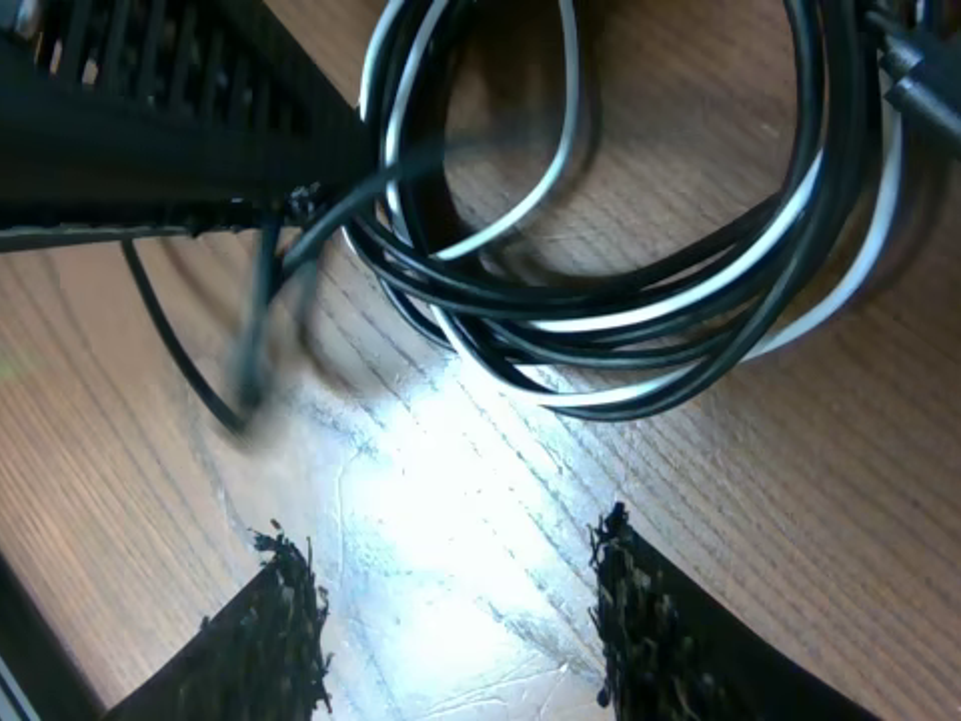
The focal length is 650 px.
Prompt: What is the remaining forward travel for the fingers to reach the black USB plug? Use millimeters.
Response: 47 millimeters

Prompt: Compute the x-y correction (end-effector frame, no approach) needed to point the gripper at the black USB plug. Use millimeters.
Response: Right: 88 millimeters; up: 67 millimeters

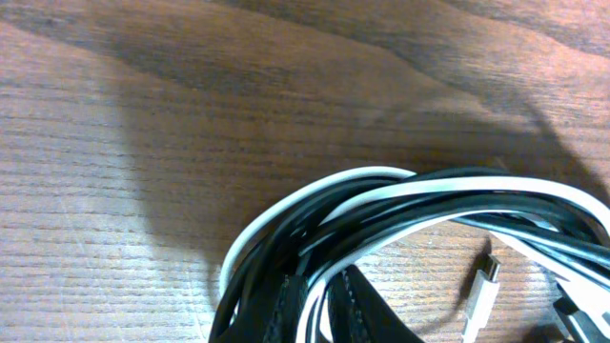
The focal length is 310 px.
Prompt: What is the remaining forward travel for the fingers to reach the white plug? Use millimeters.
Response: 12 millimeters

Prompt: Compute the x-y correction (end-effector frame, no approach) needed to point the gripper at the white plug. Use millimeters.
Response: Right: 67 millimeters; down: 15 millimeters

